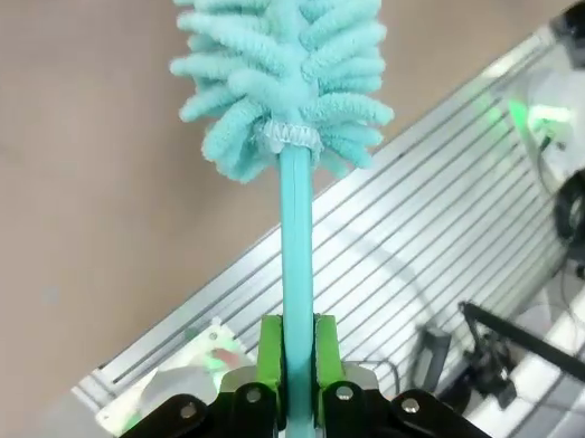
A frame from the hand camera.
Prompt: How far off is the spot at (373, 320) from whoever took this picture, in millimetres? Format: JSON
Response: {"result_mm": 612}

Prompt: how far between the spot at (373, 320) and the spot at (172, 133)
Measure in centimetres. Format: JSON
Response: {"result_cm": 42.4}

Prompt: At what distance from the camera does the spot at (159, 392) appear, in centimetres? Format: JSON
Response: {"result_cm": 49.9}

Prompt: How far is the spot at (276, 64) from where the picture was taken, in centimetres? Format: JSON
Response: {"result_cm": 11.9}

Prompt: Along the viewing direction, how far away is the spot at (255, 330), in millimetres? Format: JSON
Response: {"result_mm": 552}

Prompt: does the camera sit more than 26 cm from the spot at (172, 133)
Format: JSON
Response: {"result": true}

